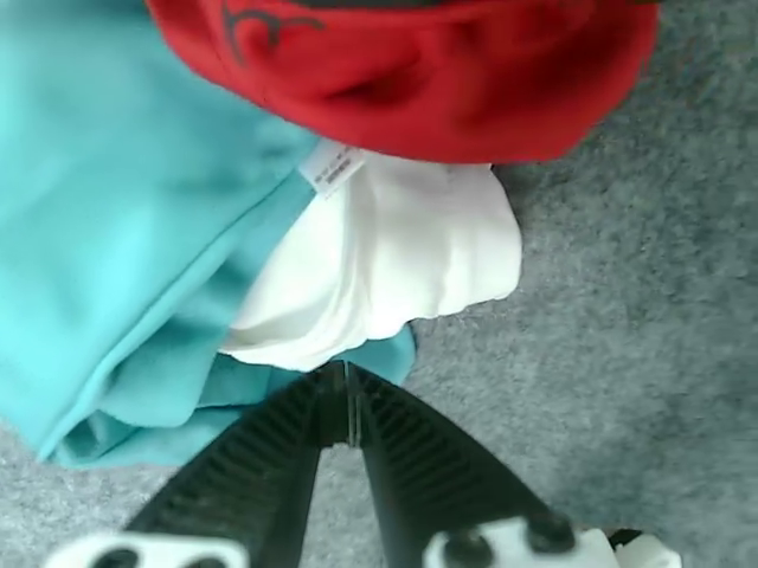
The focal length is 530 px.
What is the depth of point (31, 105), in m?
0.120
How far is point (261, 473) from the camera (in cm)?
9.2
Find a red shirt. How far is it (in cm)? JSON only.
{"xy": [426, 71], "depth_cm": 11.0}
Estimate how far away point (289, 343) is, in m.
0.162
